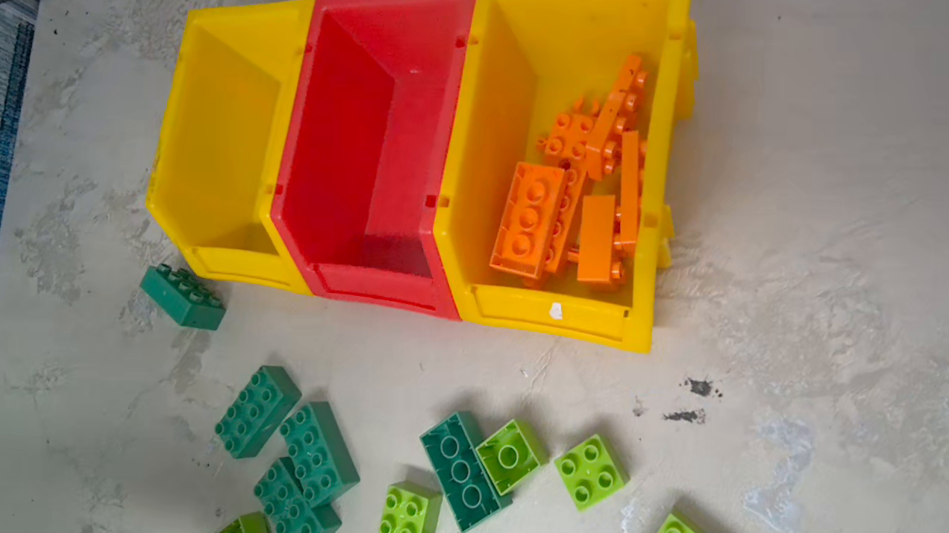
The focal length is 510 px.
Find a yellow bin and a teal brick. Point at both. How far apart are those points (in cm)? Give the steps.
Yellow bin: at (556, 31), depth ≈ 30.1 cm
Teal brick: at (268, 398), depth ≈ 37.4 cm
Offset across the image ≈ 30.1 cm
Depth offset = 37.4 − 30.1 = 7.3 cm
Straight-line distance = √(offset across the image² + depth offset²) = √(30.1² + 7.3²) = 31.0 cm
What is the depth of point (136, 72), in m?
0.514
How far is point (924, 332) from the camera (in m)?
0.265
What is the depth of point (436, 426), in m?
0.324
